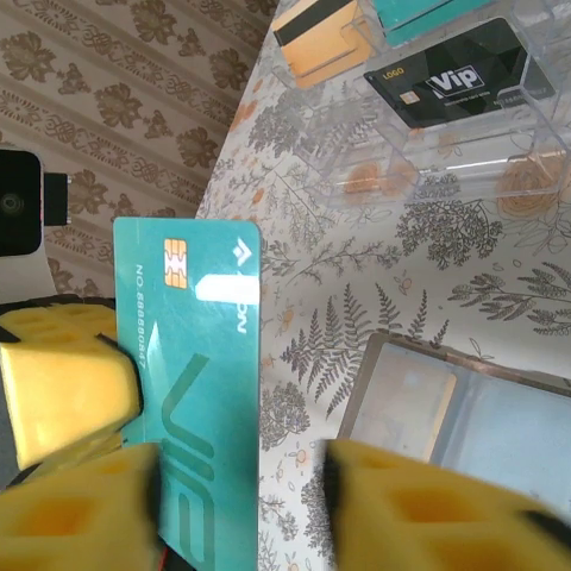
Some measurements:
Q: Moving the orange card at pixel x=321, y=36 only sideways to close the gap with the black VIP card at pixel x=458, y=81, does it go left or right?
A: right
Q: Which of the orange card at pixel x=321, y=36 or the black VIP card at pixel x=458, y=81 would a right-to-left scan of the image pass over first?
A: the black VIP card
